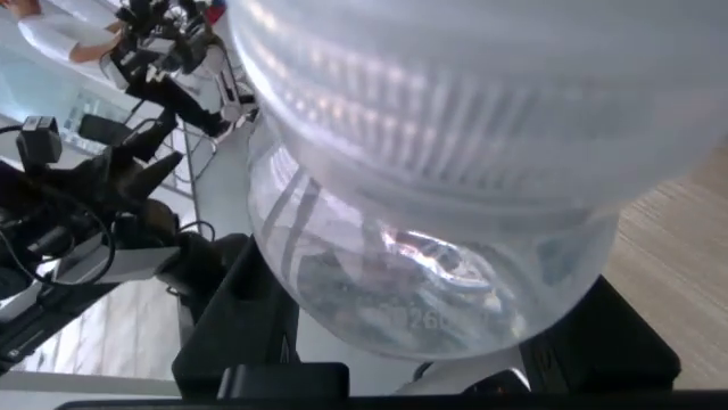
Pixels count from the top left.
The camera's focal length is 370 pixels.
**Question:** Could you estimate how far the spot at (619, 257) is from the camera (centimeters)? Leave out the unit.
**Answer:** 38.1

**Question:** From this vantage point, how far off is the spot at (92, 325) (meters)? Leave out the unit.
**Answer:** 2.694

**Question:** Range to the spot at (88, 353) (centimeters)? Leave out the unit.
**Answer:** 251.3

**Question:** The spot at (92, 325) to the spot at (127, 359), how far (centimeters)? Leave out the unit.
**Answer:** 79.6

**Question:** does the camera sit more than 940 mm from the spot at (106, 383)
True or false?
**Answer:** true

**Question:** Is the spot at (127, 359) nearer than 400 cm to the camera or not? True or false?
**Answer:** true

